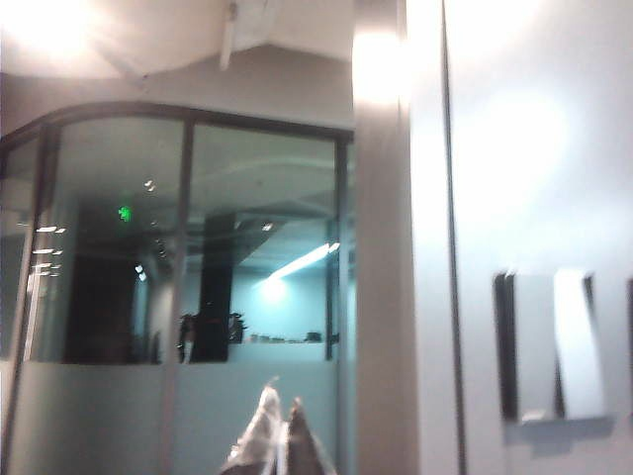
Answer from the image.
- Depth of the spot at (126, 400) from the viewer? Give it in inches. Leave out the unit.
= 95.3
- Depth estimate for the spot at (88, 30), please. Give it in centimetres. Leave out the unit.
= 191.0
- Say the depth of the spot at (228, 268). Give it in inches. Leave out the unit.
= 107.6
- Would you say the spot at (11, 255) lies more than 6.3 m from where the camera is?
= no
